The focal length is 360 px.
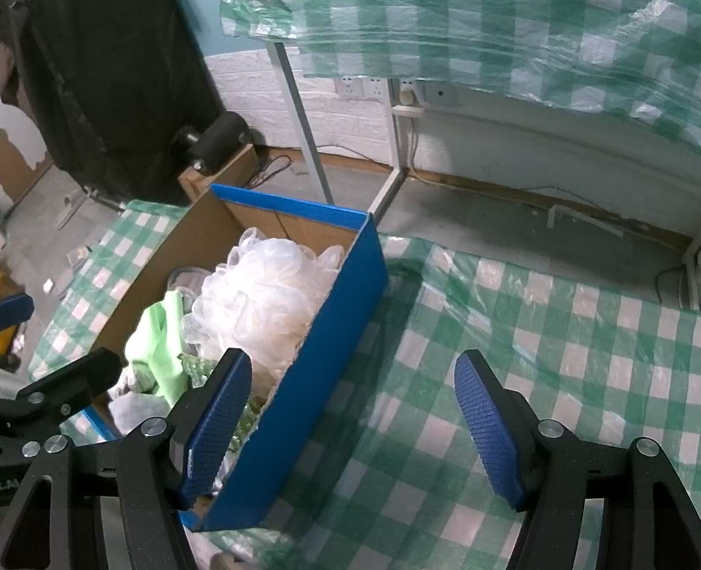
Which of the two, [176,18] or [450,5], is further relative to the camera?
[176,18]

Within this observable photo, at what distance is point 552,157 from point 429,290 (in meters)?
0.63

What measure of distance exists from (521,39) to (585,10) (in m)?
0.07

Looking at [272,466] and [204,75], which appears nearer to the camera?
[272,466]

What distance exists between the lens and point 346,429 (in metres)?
0.32

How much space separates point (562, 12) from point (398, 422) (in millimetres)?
412

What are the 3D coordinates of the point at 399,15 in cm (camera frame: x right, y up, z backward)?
(5.0, 27.9, -29.9)

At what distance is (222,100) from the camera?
1107 mm

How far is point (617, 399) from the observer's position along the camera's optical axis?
0.942 feet

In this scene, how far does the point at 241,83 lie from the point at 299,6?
79.8 cm

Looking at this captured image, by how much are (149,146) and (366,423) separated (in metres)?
1.06

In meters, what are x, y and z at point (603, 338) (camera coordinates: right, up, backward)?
(0.271, -0.062, -0.318)

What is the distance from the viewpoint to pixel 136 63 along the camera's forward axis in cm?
76.9

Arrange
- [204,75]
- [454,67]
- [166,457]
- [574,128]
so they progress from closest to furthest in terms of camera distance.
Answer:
[166,457]
[454,67]
[574,128]
[204,75]

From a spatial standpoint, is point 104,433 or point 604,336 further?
point 604,336

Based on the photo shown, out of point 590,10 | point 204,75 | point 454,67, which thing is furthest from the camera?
point 204,75

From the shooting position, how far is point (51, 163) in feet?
6.25

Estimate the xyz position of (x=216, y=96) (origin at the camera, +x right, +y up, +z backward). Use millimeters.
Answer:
(-472, 650, -1080)

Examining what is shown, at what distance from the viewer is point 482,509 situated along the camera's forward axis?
0.27 m

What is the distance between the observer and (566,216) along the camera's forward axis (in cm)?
83.9

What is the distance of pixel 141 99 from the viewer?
84.6 centimetres

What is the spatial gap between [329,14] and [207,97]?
36.42 inches

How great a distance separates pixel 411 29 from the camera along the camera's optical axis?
307 mm
